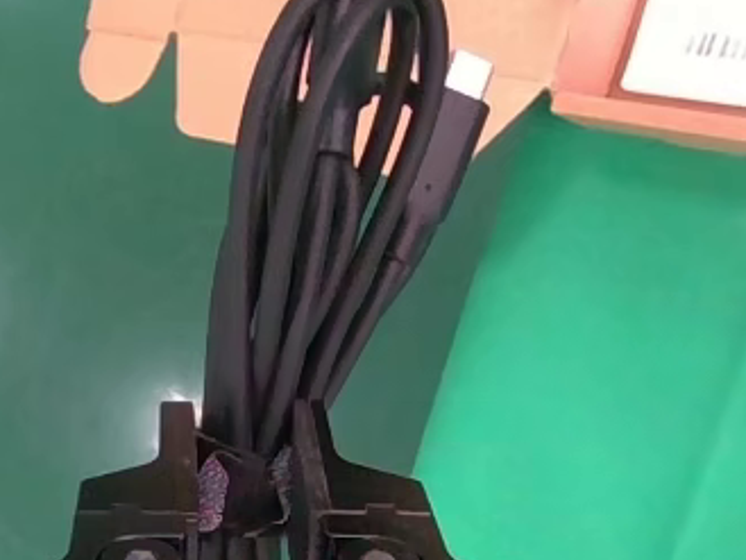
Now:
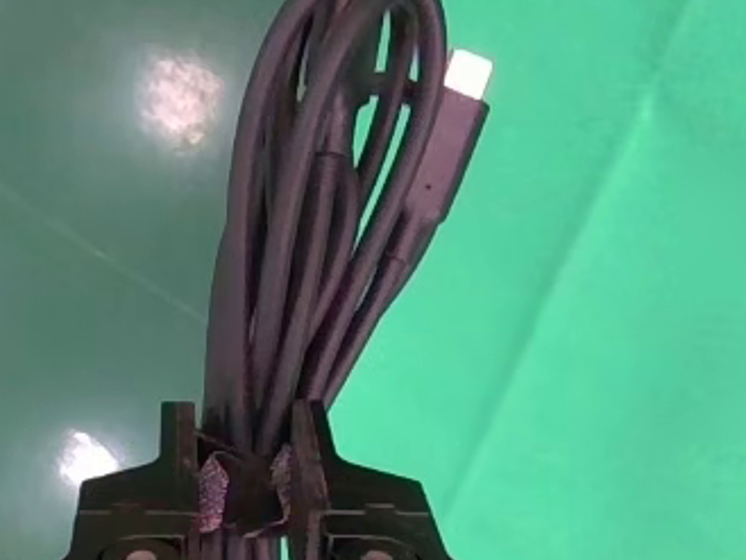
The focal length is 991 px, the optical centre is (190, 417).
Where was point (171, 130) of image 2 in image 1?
hidden
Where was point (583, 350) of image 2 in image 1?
out of view
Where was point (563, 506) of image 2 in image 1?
out of view
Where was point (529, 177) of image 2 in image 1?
out of view
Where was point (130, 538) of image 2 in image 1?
on the gripper
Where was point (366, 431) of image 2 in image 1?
out of view
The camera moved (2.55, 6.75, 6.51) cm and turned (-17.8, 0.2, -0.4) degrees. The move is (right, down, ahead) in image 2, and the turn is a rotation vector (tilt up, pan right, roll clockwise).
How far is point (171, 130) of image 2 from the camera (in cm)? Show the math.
Same point in image 1: hidden, so can't triangulate
Depth ≈ 46.0 cm
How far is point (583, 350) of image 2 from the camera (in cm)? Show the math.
Same point in image 1: out of view, so can't triangulate
Depth ≈ 37.3 cm
